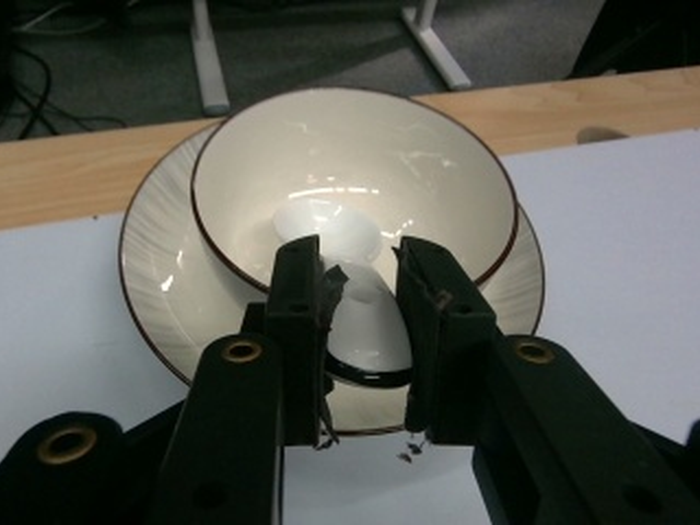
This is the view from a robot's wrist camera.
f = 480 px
(1) How do the spot at pixel (x=698, y=82) and the spot at pixel (x=510, y=372) compare, which is closer to the camera?
Solution: The spot at pixel (x=510, y=372)
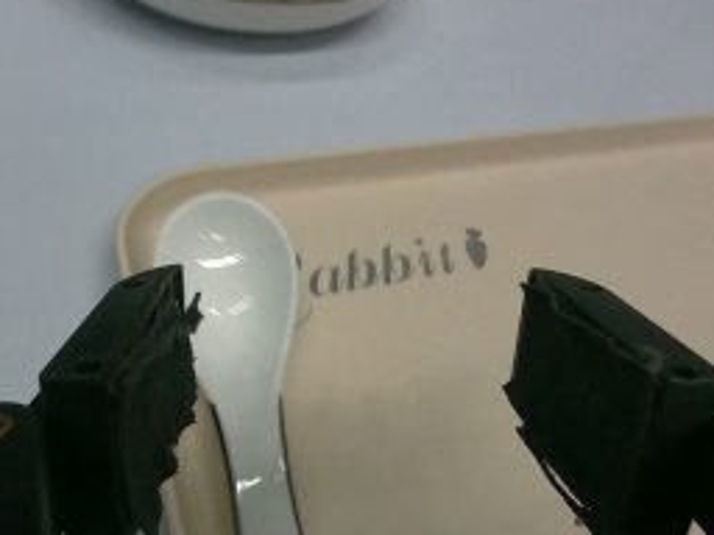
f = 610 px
(2) How do the spot at pixel (x=676, y=469) and the spot at pixel (x=124, y=123) compare, which is closer to the camera?
Solution: The spot at pixel (x=676, y=469)
